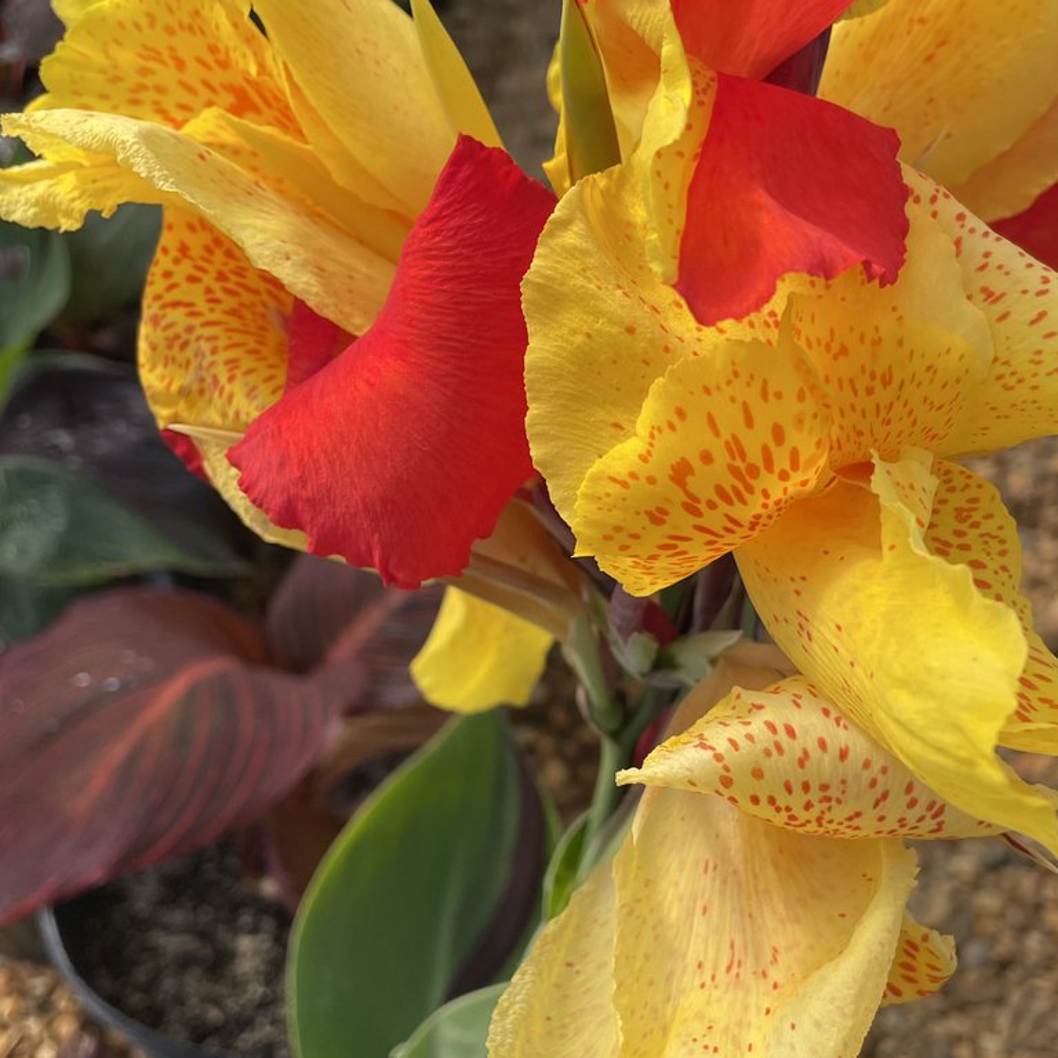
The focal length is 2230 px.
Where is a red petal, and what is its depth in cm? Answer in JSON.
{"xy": [415, 393], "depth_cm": 32.9}
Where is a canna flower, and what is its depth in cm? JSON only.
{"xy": [821, 425], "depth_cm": 32.4}
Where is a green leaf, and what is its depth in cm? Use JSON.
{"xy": [395, 963], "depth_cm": 59.4}
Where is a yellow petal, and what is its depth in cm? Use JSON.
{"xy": [740, 1000], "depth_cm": 35.1}
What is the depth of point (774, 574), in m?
0.341
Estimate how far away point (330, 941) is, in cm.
57.8
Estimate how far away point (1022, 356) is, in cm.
33.2
